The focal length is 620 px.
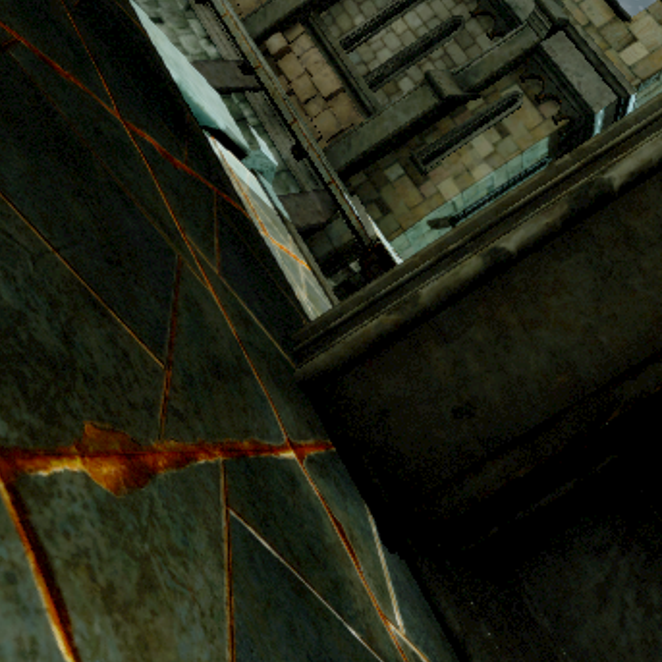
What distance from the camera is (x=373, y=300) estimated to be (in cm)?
200

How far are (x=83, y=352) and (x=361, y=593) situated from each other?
0.81 m

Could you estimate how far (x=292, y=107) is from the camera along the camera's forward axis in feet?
36.6

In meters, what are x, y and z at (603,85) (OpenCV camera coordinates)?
(4.80, -4.32, 10.29)

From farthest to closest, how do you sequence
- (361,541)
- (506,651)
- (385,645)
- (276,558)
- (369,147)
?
(369,147)
(506,651)
(361,541)
(385,645)
(276,558)

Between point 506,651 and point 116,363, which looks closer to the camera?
point 116,363

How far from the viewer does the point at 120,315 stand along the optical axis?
3.87ft

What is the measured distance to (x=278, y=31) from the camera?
12.6 metres

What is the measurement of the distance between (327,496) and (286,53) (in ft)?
40.7

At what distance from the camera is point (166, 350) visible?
1260 millimetres

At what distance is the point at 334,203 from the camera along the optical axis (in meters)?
9.76

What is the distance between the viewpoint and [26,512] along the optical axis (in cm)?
74

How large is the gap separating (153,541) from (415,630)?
0.93m

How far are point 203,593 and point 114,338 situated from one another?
45 cm

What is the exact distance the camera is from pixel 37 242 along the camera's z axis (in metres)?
1.08

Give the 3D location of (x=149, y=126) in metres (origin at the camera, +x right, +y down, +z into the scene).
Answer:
(-0.59, -0.68, 2.12)

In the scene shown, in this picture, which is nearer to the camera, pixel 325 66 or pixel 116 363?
pixel 116 363

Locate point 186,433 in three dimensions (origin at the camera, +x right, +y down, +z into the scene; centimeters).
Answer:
(-25, 18, 114)

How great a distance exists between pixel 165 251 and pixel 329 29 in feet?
40.2

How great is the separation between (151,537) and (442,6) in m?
13.0

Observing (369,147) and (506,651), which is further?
(369,147)

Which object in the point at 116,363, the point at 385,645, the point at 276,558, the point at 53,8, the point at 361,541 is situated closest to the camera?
the point at 116,363

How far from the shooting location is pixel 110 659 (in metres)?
0.71
